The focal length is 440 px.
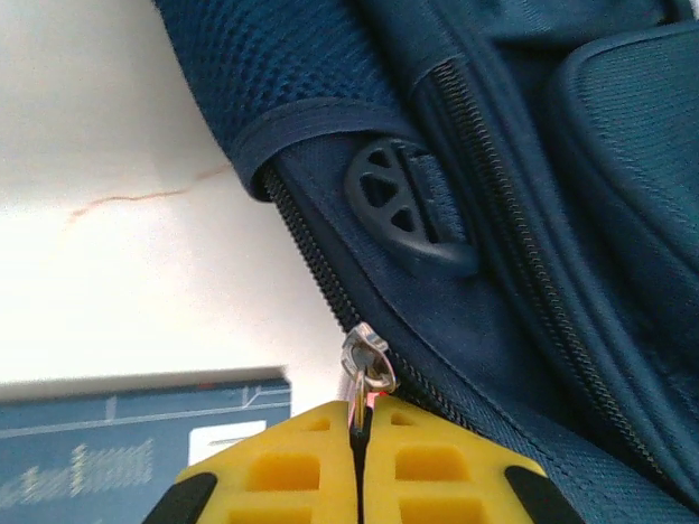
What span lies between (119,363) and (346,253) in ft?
0.397

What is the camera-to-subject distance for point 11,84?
150 millimetres

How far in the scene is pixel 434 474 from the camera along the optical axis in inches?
2.85

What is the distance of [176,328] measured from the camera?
174 mm

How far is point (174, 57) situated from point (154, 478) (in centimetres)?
16.2

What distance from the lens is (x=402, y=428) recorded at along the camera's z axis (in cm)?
7.7

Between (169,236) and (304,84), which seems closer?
(304,84)

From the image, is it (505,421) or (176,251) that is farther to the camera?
(176,251)

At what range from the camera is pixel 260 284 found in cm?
18.9

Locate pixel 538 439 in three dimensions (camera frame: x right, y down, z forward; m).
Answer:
(0.036, 0.034, 0.083)

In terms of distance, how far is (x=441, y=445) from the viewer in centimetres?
7.1

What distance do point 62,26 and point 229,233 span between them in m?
0.093

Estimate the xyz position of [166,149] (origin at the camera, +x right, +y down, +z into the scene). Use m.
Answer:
(-0.071, -0.044, 0.171)

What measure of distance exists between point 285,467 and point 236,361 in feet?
0.388

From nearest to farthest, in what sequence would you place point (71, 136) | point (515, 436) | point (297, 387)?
point (515, 436)
point (71, 136)
point (297, 387)

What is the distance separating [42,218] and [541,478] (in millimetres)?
170

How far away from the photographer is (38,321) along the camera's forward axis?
0.506 feet

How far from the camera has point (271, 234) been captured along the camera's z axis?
0.628ft

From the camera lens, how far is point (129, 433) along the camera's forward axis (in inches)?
6.40

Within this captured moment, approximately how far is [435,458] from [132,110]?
0.162m

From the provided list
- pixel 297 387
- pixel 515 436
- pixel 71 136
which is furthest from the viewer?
pixel 297 387

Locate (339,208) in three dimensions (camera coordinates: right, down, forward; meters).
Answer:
(-0.002, -0.011, 0.092)

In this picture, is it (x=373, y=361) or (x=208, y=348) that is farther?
(x=208, y=348)
